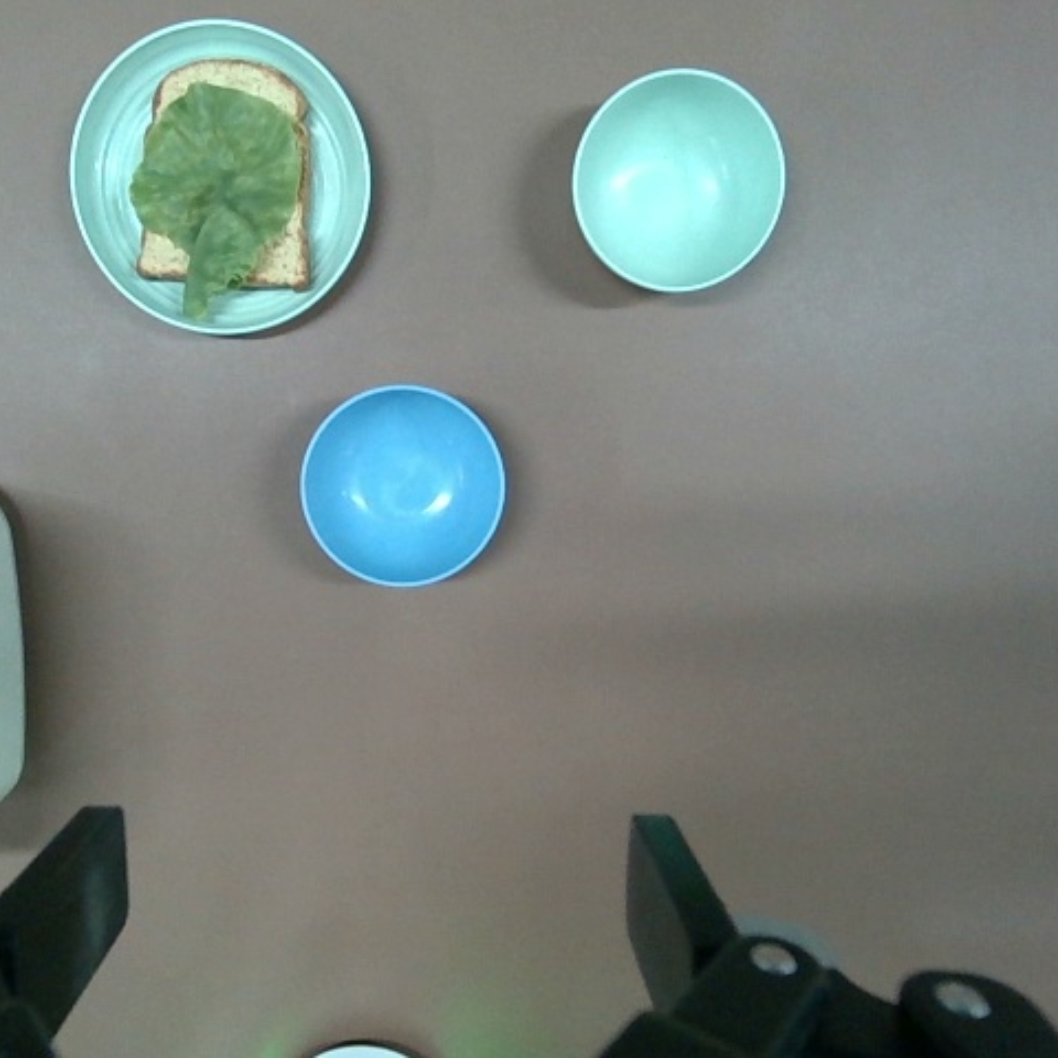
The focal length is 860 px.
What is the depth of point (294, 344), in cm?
60.6
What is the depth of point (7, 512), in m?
0.621
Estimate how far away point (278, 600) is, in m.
0.636
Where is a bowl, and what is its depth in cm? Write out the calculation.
Position in the image: (677, 166)
Edges: (678, 69), (678, 292)
Apparent span = 292 − 69 = 223 px
Real span ≈ 13.5 cm
Distance from the camera = focal length × real span / apparent span = 860 × 13.5 / 223 = 52.1 cm
